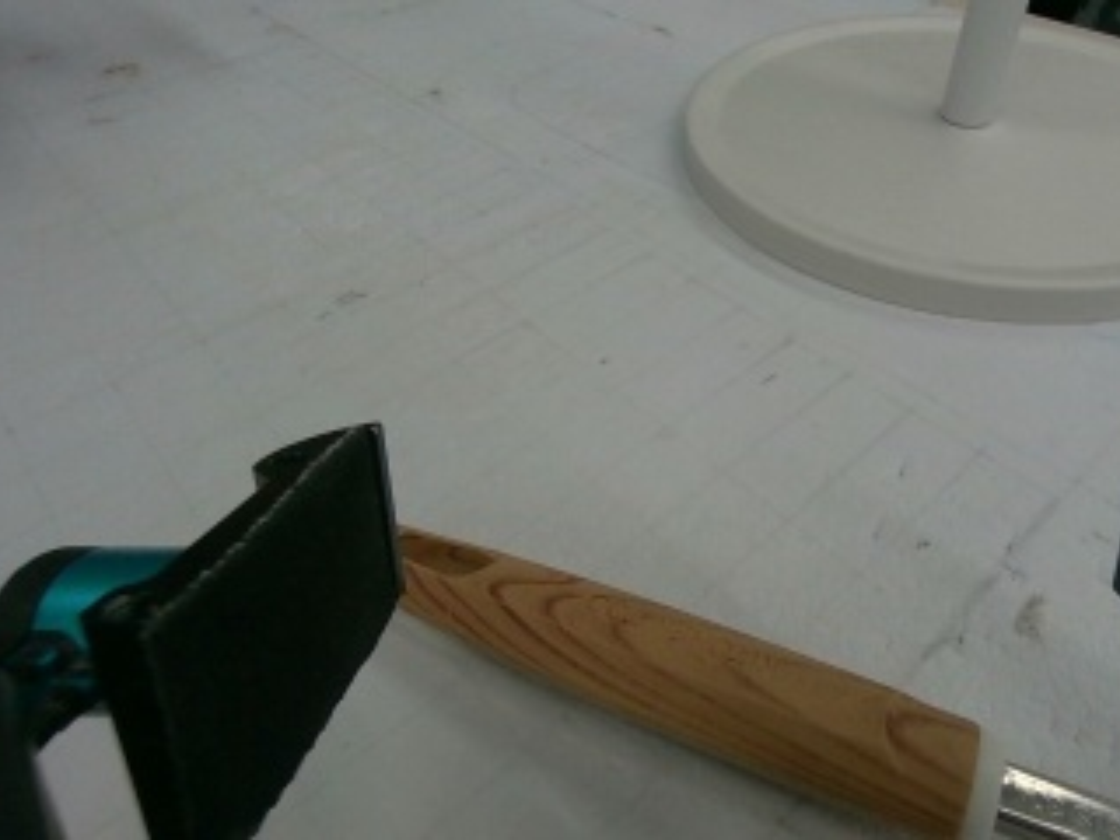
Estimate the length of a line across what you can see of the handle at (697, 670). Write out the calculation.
Physical span: about 1.9 cm
Opposite edges: (673, 735), (715, 624)
Apparent span = sqrt((715 - 673)^2 + (735 - 624)^2) = 119 px
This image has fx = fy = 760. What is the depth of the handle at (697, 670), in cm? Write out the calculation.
Distance = focal length * physical span / apparent span = 760 * 1.9 / 119 = 12.1 cm
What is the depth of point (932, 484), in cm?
16.8
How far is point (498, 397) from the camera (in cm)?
19.3
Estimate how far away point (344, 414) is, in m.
0.190
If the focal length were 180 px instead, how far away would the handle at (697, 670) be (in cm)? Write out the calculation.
Distance = focal length * physical span / apparent span = 180 * 1.9 / 119 = 2.9 cm
